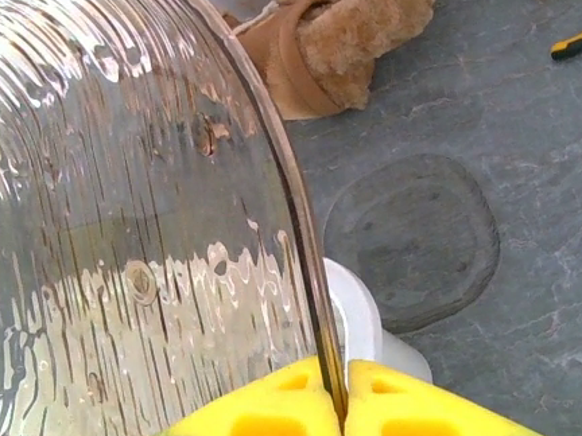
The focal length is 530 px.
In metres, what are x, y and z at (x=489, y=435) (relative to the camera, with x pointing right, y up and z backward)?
(0.025, -0.027, -0.065)

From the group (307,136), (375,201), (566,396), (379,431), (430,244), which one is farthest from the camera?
(307,136)

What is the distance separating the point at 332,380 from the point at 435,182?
0.373 meters

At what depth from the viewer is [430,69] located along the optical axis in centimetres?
47.7

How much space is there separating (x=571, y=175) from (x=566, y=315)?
0.107m

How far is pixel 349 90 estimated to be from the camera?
46.9cm

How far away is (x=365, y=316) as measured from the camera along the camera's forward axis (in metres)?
0.241

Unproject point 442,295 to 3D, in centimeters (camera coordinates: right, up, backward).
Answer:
(11.8, -6.0, -40.3)

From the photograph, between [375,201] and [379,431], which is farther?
[375,201]

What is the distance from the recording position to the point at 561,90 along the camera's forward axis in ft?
1.329

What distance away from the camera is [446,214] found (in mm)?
421

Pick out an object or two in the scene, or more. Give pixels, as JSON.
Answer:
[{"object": "clear ribbed plate", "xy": [115, 220]}]

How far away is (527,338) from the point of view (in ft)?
1.187

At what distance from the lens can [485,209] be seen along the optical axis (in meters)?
0.406

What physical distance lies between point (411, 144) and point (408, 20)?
114 millimetres

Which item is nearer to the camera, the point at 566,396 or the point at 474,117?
the point at 566,396

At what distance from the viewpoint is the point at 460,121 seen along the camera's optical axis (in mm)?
444

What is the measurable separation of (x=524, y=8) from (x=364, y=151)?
19.5 centimetres
